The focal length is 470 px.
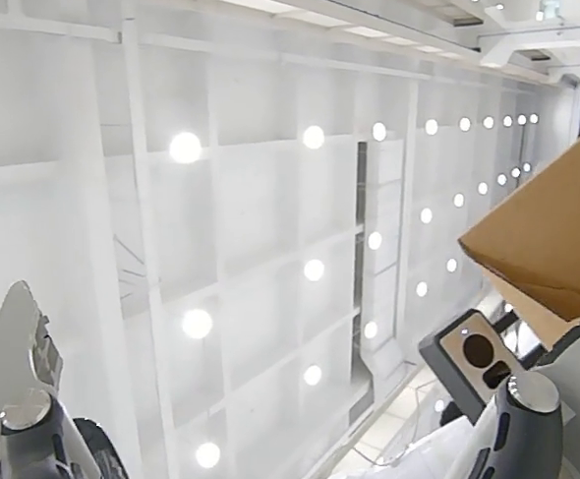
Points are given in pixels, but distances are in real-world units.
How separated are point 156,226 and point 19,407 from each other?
3.841 meters

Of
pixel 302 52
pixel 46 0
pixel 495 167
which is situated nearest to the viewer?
pixel 46 0

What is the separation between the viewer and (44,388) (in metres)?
0.091

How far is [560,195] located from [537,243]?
0.053 ft

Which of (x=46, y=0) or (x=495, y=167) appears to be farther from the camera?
(x=495, y=167)

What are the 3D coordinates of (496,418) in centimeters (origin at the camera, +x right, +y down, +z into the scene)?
(3.4, 3.1, 7.8)

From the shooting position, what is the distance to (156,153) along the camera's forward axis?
3.694 meters

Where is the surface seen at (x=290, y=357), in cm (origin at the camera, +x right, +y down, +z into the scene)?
(-9.4, 129.1, 490.3)

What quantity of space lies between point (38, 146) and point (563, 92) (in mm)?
7243

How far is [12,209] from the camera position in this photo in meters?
3.114

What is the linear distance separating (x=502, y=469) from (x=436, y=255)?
7.013 metres

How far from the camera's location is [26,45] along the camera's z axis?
119.47 inches

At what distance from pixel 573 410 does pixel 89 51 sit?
12.315 ft

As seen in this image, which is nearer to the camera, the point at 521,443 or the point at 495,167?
the point at 521,443

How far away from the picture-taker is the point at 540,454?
71 millimetres

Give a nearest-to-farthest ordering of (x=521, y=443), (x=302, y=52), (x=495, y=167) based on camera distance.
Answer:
1. (x=521, y=443)
2. (x=302, y=52)
3. (x=495, y=167)

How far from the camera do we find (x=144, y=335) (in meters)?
3.766

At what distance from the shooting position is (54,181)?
327.4cm

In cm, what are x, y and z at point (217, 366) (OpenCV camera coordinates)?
(-74.6, 121.3, 430.7)

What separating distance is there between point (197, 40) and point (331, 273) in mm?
2774

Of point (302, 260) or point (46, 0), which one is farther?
point (302, 260)

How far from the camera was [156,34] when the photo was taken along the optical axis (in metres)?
3.590

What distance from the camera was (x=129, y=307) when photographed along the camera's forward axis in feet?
12.025
